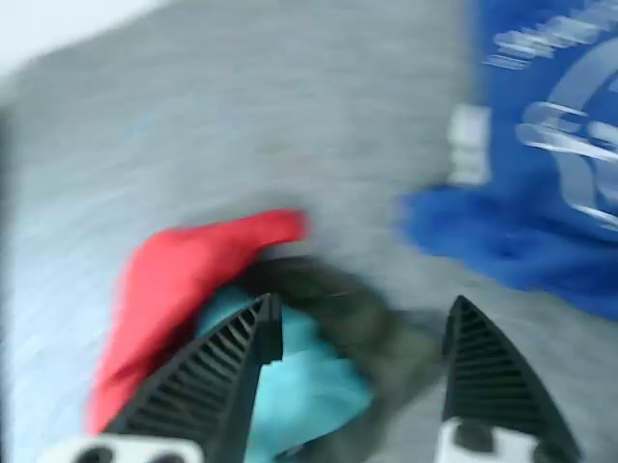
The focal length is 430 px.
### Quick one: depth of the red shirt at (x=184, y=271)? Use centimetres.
Around 29.5cm.

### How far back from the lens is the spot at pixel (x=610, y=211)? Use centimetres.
Its depth is about 25.1cm.

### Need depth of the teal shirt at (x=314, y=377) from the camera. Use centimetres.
Depth: 23.7cm.

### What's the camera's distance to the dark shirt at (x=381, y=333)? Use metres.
0.289m, roughly.

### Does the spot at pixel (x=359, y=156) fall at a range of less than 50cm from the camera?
Yes.

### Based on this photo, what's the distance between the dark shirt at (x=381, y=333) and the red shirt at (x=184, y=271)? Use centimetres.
They're about 13.8cm apart.

